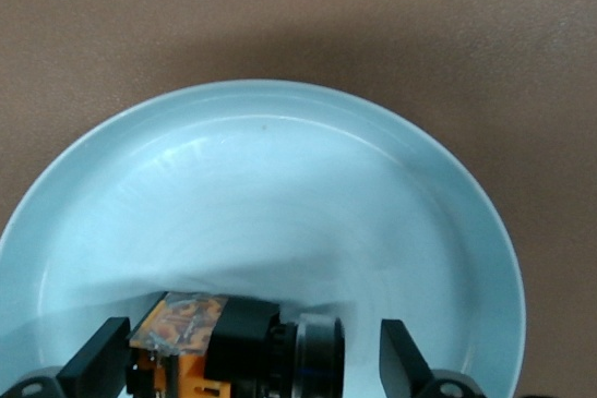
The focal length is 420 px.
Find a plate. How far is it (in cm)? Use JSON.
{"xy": [294, 194], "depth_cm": 14.6}
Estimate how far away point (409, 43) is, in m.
0.14
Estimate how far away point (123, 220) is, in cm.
14.6
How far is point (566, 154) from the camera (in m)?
0.15
